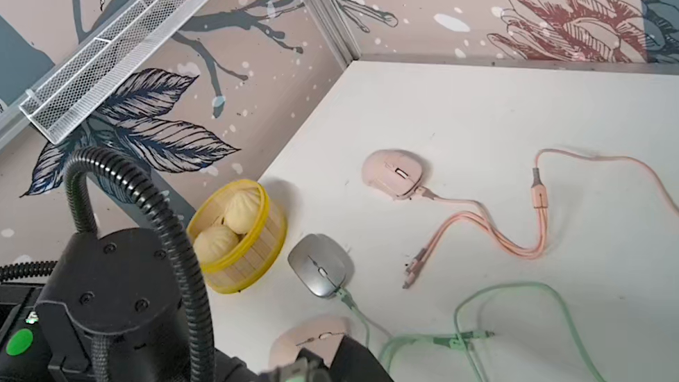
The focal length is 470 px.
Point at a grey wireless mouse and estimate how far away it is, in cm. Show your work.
Position in the image: (319, 266)
Edges: (298, 242), (343, 287)
Span in pixels = sqrt((343 - 298)^2 + (287 - 242)^2) = 64 px
True span: about 9.0 cm
Depth = focal length * true span / span in pixels = 470 * 9.0 / 64 = 66.1 cm
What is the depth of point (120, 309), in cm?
22.1
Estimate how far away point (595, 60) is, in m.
0.671
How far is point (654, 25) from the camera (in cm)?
59.0
